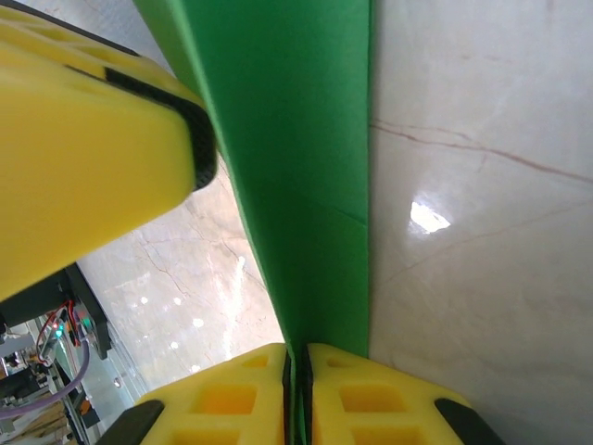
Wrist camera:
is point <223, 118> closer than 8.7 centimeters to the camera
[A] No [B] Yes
[B] Yes
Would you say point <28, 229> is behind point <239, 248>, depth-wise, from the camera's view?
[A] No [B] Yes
[A] No
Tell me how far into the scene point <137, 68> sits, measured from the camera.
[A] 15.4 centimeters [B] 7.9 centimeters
[B] 7.9 centimeters
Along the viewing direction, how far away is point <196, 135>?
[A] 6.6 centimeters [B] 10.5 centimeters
[A] 6.6 centimeters
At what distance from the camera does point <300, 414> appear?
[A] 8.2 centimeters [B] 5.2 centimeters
[A] 8.2 centimeters
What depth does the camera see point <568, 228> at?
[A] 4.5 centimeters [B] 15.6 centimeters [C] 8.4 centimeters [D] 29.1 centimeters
[A] 4.5 centimeters
